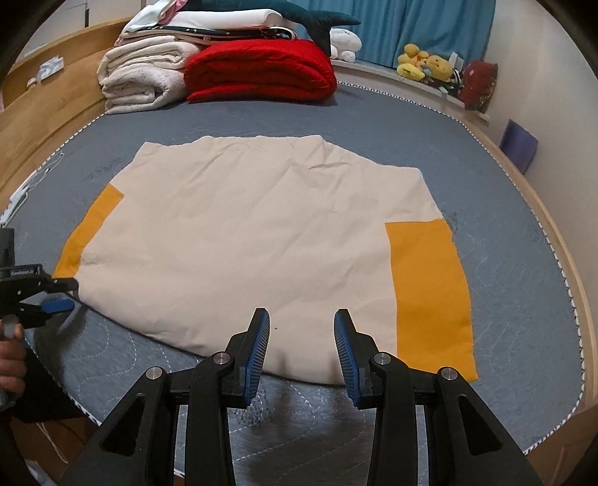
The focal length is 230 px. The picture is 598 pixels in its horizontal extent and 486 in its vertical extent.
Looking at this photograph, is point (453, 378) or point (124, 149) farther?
point (124, 149)

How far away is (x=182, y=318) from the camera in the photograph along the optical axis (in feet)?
0.71

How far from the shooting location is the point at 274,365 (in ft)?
0.68

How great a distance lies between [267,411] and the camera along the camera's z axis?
0.625 ft

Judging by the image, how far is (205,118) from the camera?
0.60 m

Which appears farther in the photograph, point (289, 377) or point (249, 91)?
point (249, 91)

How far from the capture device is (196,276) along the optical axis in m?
0.24

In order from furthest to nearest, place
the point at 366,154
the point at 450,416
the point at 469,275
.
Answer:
the point at 366,154 > the point at 469,275 > the point at 450,416

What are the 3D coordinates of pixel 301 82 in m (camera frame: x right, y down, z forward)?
(0.003, -0.591, 0.640)

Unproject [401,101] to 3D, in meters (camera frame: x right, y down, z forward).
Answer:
(0.556, -0.838, 0.977)

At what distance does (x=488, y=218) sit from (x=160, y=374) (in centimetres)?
64.6

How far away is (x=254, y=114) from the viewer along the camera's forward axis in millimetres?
622

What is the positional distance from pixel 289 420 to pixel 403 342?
0.15m

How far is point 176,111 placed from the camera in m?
0.66

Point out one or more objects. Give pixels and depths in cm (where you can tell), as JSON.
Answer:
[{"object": "grey-blue quilted bed", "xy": [373, 122], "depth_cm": 67.7}, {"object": "blue curtain", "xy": [404, 22]}, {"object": "folded red blanket", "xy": [261, 70], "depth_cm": 60.4}, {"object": "large cream garment", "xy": [254, 231]}]

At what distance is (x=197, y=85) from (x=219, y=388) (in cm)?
98.6

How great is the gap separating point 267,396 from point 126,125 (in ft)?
3.28

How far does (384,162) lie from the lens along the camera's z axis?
0.50 metres
